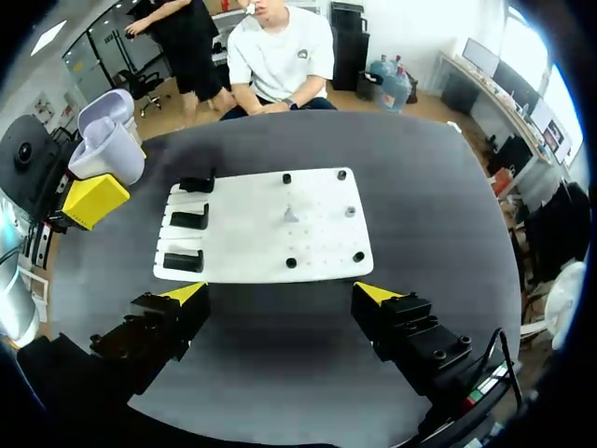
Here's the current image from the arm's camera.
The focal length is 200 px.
Quick sanity check: the point at [301, 78] more than 1 metre out from the camera?
Nope

How far into the scene is the point at [417, 251], counting from the camera? Round it. Tell me briefly.
Maybe 0.23 metres.

Between the point at [272, 308] and the point at [427, 181], which is further from where the shot was taken? Answer in a sentence.
The point at [427, 181] is further away.

I want to know how far the point at [320, 121] is from the camera. Round it. Tell me briefly.
Close to 0.36 metres.

Guess how far the point at [396, 231] is from the lens. Round it. Tell me briefly.
0.24 metres.

Distance, the point at [271, 270] to the point at [272, 308]? Round it. Tell me briefly.
0.05 metres

Estimate the camera's range to the point at [271, 270]. Round it. Answer in a sentence.
The camera is 0.23 metres from the point at [271, 270].

